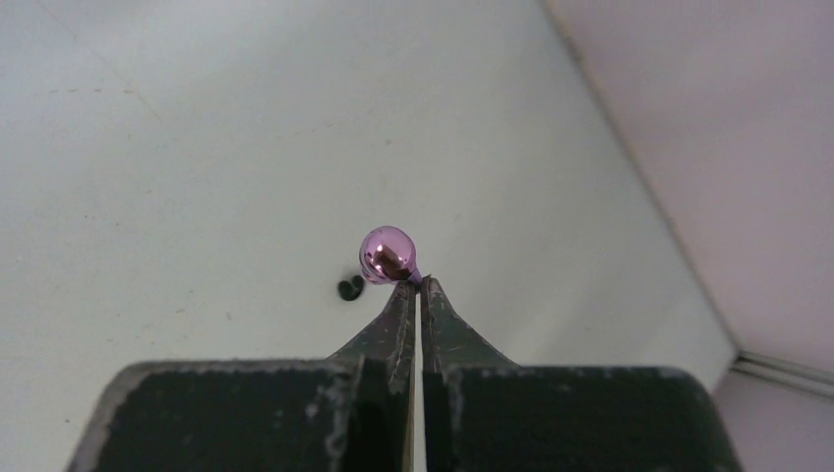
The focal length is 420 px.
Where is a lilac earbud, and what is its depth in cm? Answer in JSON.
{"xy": [387, 251], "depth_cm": 13.9}
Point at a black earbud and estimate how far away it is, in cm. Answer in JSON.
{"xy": [351, 285], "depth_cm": 39.2}
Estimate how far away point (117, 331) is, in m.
0.33
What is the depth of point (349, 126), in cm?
39.5
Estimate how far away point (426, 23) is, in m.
0.42
